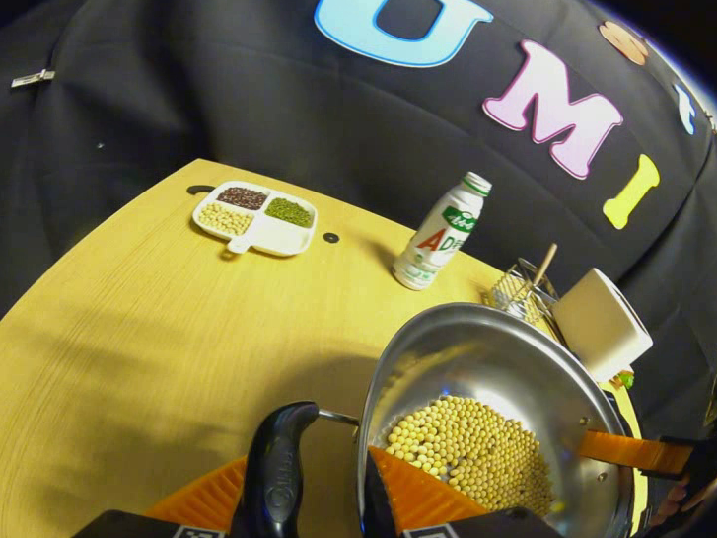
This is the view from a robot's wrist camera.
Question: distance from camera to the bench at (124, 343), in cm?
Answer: 20.5 cm.

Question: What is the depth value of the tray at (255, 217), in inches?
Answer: 16.2 in.

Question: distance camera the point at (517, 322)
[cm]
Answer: 23.8 cm.

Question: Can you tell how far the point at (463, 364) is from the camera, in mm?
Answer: 239 mm.

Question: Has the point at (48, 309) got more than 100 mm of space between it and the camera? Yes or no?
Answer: Yes.

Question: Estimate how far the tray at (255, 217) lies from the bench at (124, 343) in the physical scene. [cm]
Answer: 26.0 cm.

